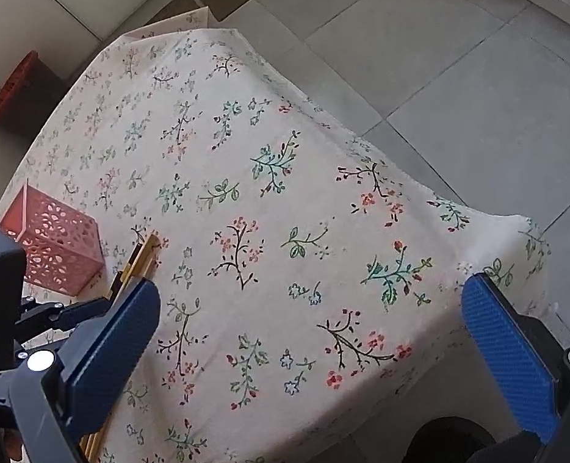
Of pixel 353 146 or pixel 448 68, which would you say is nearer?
pixel 353 146

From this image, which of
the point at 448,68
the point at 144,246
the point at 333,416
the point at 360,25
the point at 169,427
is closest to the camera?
the point at 333,416

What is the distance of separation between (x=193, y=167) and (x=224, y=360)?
0.179 metres

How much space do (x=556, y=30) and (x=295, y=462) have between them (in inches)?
28.01

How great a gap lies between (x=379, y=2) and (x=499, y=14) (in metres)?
0.258

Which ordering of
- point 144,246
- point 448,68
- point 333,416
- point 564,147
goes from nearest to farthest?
1. point 333,416
2. point 144,246
3. point 564,147
4. point 448,68

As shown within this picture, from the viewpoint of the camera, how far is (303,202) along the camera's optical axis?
0.273 metres

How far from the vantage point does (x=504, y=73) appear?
483mm

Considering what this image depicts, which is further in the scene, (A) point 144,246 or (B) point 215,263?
(A) point 144,246

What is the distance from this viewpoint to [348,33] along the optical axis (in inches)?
26.24

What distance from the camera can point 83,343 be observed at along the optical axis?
0.079 meters

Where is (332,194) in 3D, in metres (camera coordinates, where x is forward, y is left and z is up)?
(0.262, -0.033, 0.026)

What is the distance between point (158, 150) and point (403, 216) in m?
0.269

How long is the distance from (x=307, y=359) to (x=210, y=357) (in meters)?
0.079

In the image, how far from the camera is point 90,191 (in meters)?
0.431

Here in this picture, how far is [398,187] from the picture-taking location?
0.258m

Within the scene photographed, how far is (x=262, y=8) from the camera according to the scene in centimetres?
84.2

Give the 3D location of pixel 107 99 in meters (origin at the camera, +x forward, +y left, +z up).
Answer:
(0.497, 0.272, 0.188)

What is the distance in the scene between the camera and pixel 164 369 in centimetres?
28.6

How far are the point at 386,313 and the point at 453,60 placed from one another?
1.673ft

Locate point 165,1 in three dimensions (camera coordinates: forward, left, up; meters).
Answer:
(1.109, 0.444, 0.796)

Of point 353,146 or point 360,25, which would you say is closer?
point 353,146

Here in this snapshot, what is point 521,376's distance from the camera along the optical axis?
0.072 metres
